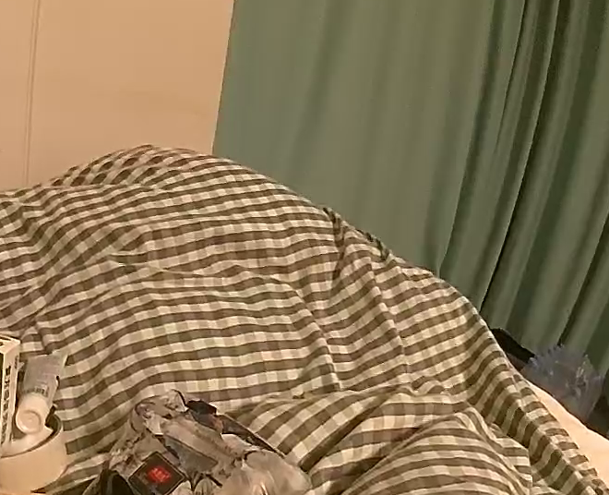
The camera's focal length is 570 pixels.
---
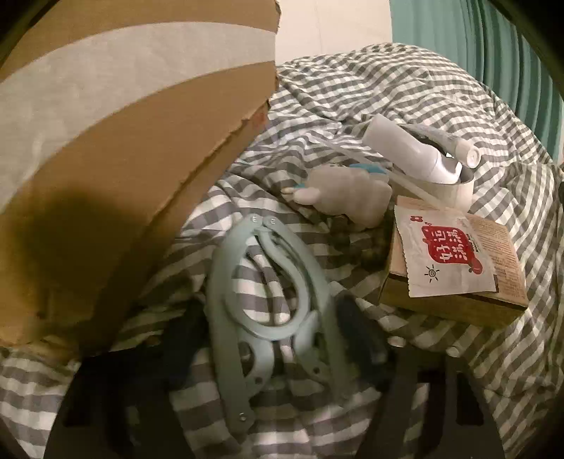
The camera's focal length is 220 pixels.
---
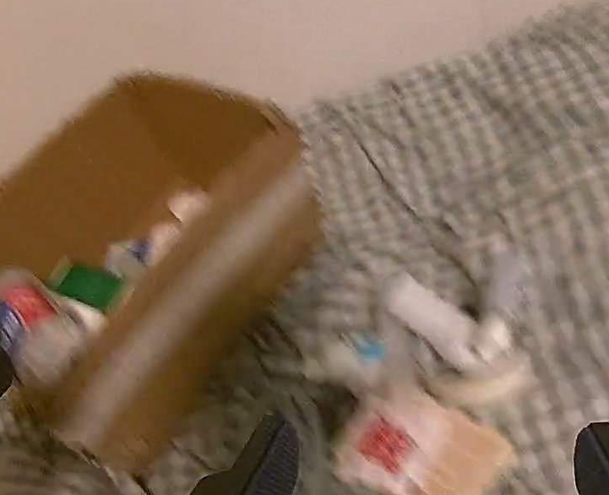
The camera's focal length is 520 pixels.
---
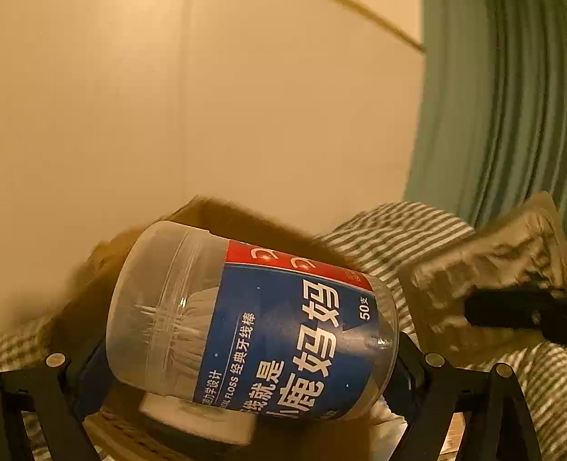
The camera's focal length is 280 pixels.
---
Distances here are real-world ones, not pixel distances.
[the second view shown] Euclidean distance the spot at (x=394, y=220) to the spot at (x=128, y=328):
160 millimeters.
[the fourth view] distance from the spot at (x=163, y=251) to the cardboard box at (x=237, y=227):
248 millimeters.
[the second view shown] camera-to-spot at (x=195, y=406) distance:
67 millimeters.
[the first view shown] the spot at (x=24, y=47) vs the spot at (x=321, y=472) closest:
The spot at (x=321, y=472).
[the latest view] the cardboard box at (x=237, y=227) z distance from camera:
323 millimeters.
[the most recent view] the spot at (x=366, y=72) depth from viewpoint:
505 millimeters.
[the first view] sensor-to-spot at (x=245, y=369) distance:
465 millimeters.
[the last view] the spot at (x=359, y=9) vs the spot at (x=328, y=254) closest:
The spot at (x=328, y=254).
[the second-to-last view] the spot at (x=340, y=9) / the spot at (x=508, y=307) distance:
341 millimeters.
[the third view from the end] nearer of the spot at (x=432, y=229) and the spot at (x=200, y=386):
The spot at (x=200, y=386).
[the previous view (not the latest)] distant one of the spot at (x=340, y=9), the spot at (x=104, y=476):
The spot at (x=340, y=9).
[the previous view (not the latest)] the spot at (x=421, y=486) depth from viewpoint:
310 millimeters.
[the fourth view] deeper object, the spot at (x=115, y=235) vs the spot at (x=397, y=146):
The spot at (x=397, y=146).
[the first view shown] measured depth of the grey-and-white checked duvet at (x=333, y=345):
524 millimeters.
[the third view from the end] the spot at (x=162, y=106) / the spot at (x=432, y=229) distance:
149 millimeters.
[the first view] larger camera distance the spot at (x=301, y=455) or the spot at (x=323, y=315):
The spot at (x=323, y=315).
